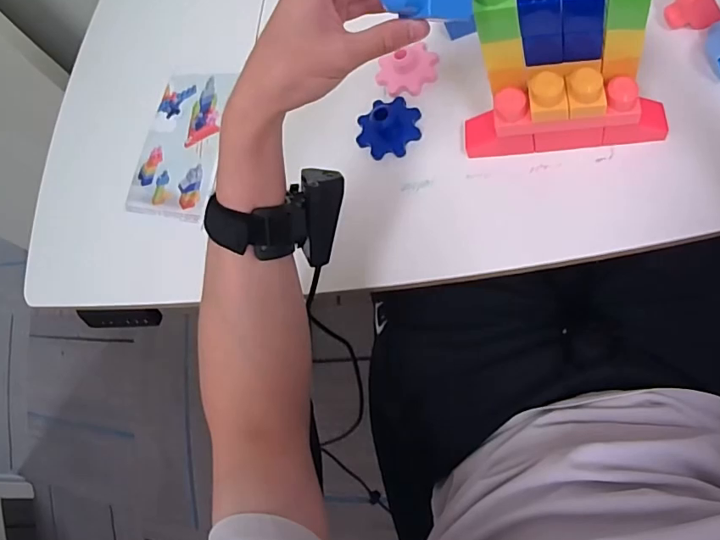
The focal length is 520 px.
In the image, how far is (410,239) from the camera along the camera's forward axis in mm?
485

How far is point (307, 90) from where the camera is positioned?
1.004 ft

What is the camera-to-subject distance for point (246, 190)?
1.104 feet

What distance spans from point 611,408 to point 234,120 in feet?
1.228

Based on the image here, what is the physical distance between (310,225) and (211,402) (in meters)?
0.156

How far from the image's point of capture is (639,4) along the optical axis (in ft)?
0.959

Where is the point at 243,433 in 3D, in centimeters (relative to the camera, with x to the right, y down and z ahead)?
(-8.8, 12.1, 36.4)

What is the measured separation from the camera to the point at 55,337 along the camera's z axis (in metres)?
1.716

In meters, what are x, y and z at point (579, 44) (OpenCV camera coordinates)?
(0.165, -0.171, 0.345)

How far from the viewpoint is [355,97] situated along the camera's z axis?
20.94 inches

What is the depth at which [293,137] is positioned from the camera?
0.545 m

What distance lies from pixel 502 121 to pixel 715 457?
340 millimetres

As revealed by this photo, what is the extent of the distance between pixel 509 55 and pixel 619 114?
10.9 centimetres

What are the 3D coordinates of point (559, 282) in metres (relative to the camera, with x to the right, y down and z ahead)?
(0.224, 0.018, 0.564)

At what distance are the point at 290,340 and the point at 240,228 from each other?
9.0 cm

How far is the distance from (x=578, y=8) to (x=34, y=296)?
77.8cm

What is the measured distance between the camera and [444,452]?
493 millimetres

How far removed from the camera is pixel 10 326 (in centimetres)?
180.9
